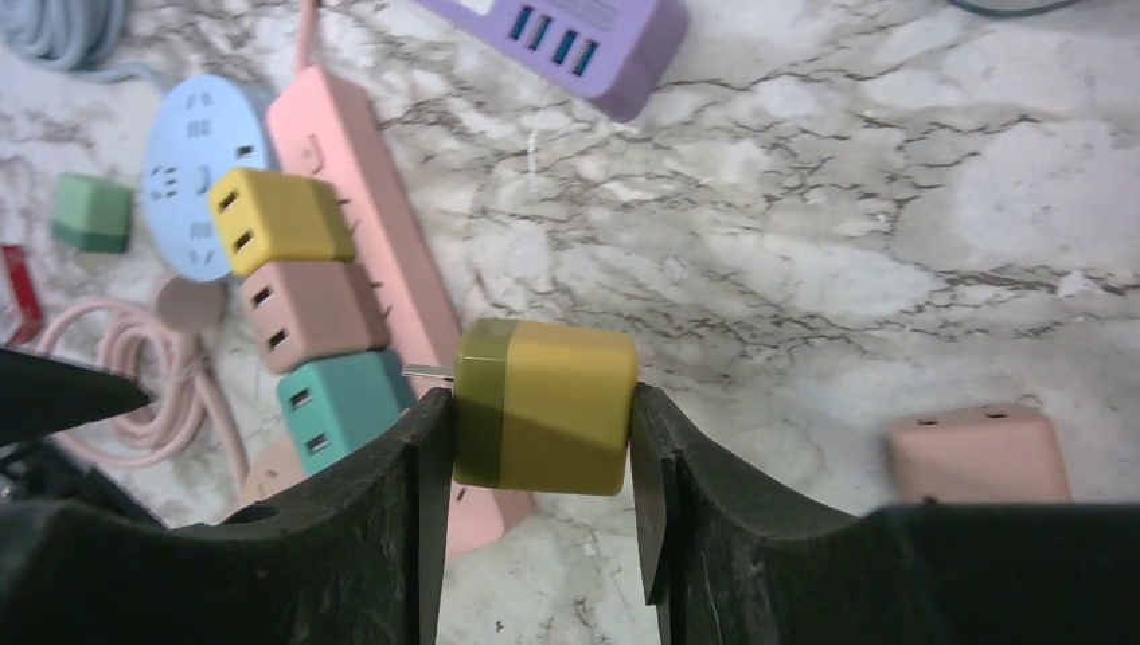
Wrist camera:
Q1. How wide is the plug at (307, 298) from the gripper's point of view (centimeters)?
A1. My estimate is 4.7 cm.

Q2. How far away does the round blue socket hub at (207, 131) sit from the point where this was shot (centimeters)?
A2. The camera is 29.9 cm from the round blue socket hub at (207, 131).

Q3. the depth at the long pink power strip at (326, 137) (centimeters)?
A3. The depth is 26.3 cm.

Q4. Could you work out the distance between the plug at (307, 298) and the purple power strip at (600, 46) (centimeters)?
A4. Best guess: 14.2 cm.

